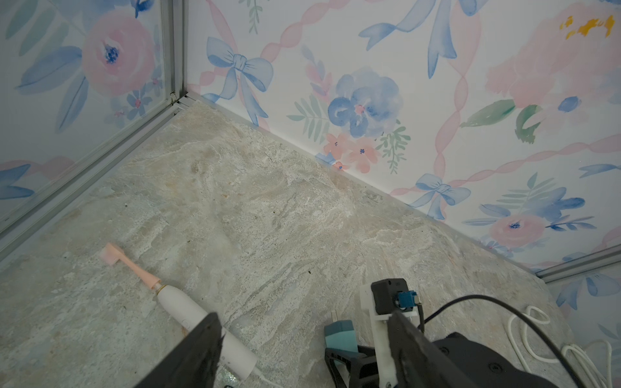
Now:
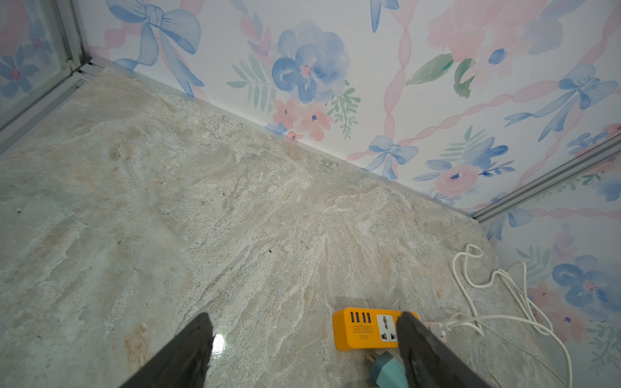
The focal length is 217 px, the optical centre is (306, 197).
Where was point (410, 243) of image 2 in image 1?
[457, 291]
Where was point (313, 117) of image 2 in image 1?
[362, 151]
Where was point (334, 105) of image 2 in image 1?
[383, 141]
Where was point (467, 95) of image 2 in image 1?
[531, 141]
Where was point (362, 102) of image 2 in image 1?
[412, 141]
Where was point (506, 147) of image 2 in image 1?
[581, 200]
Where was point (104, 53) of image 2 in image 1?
[197, 88]
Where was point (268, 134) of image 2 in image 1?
[318, 163]
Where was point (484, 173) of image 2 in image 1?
[553, 226]
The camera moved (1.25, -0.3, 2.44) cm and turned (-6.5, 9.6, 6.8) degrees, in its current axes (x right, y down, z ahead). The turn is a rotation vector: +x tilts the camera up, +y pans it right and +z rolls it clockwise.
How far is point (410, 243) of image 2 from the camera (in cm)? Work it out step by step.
Match in image 1: (457, 291)
Lens distortion: small
Corrected for the turn = (457, 291) rotated by (6.5, -9.6, -6.8) degrees = (411, 242)
Parallax in x = 411 - 410 = 1 px, too small to triangulate
Depth ≈ 53.0 cm
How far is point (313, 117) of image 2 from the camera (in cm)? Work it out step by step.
Match in image 1: (362, 151)
Lens distortion: small
Corrected for the turn = (362, 151) rotated by (6.5, -9.6, -6.8) degrees = (318, 122)
Parallax in x = 318 - 313 = 5 px, too small to triangulate
Depth ≈ 51.6 cm
